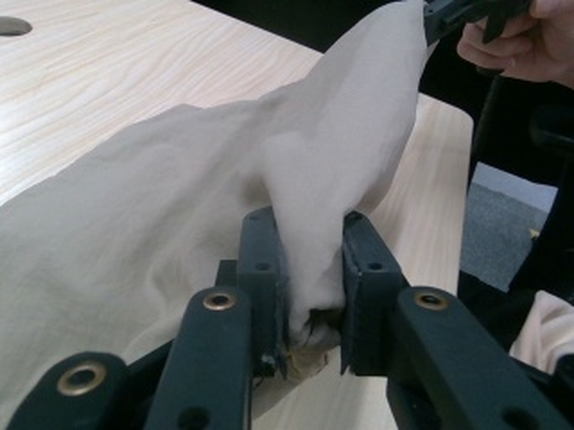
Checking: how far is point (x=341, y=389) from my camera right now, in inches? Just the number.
9.0
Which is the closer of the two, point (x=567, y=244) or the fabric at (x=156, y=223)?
fabric at (x=156, y=223)
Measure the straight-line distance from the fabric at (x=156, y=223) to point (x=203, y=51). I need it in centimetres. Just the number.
33.1
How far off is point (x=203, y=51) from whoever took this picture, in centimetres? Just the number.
47.6
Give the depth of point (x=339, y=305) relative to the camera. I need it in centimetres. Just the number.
8.3
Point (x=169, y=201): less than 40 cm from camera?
Yes.
